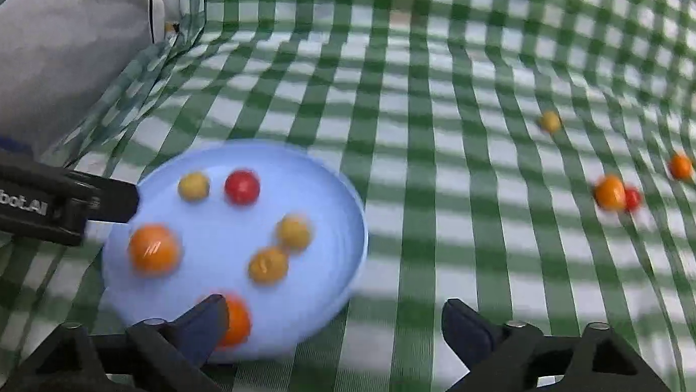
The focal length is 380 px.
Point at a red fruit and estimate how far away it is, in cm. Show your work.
Position in the image: (242, 187)
Endpoints: (242, 169), (242, 205)
Apparent size = 205 - 169 = 36 px
Physical size ~ 2.9 cm
Distance = focal length * physical size / apparent size = 380 * 2.9 / 36 = 30.6 cm
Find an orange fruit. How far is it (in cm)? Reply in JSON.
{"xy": [155, 249], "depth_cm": 23.9}
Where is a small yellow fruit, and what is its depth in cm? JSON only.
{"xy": [193, 187], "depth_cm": 29.6}
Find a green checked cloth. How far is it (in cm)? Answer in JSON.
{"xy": [396, 27], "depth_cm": 54.0}
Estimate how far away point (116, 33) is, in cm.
39.4
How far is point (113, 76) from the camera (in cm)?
41.2
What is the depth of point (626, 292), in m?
0.255
